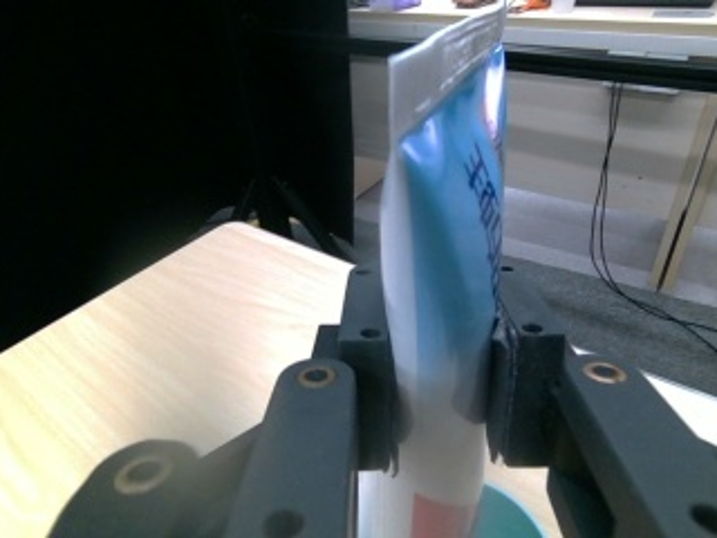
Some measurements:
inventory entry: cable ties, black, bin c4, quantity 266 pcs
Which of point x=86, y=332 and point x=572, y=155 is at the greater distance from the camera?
Between point x=86, y=332 and point x=572, y=155, the one lying at greater depth is point x=572, y=155.
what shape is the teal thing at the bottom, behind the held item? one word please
round
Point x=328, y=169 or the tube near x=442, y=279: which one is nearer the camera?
Of the tube near x=442, y=279 and point x=328, y=169, the one nearer the lens is the tube near x=442, y=279.
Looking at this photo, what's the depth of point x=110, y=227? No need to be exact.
Relative to the camera, point x=110, y=227 sits at a depth of 1255 mm.
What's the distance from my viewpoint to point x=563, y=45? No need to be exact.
From where the picture was taken, point x=563, y=45 is about 1138 mm away.
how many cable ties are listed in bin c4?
266 pcs
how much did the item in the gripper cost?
i can't tell its price from the photo.
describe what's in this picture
a dark gripper holds a blue and white tube upright over a light wood table, with a dark area on the left and some black cables hanging in the background.
